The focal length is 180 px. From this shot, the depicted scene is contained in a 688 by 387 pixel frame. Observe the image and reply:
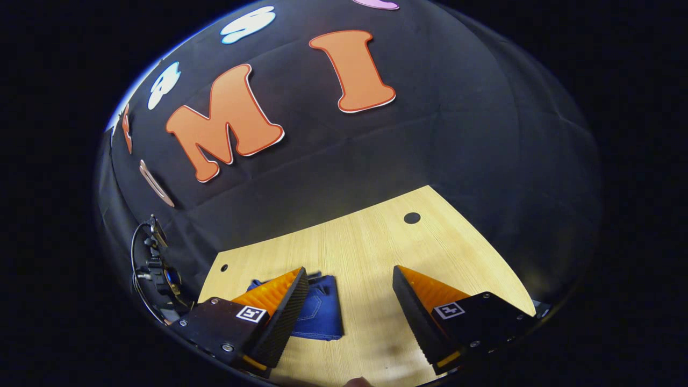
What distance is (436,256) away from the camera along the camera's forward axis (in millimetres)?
358

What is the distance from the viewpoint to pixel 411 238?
0.440m

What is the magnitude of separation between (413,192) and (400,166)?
15.8 cm

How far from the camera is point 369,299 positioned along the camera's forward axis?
1.050 ft

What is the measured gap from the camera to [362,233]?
1.731 feet

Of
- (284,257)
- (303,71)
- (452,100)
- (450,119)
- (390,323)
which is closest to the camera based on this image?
(390,323)

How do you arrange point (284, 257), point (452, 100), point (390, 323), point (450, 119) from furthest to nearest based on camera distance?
1. point (284, 257)
2. point (450, 119)
3. point (452, 100)
4. point (390, 323)

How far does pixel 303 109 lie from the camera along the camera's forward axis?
35.5 cm

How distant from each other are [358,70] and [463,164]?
1.633ft

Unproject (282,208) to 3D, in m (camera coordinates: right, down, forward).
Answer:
(-0.212, 0.041, 0.555)

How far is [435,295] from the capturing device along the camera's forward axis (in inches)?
3.39

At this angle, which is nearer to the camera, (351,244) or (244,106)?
(244,106)

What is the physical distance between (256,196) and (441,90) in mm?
687

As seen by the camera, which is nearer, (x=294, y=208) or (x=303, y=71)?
(x=303, y=71)

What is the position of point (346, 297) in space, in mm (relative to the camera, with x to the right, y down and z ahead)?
(3, 264, 341)

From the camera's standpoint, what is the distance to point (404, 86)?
1.127 feet

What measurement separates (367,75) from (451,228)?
0.509 meters

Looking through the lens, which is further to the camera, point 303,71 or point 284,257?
point 284,257

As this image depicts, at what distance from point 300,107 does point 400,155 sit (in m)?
0.329

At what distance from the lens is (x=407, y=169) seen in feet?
1.758

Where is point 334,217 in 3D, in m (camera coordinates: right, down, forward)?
(-0.042, 0.083, 0.629)

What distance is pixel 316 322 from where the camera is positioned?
28.2cm

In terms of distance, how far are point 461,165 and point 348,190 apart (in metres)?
0.430
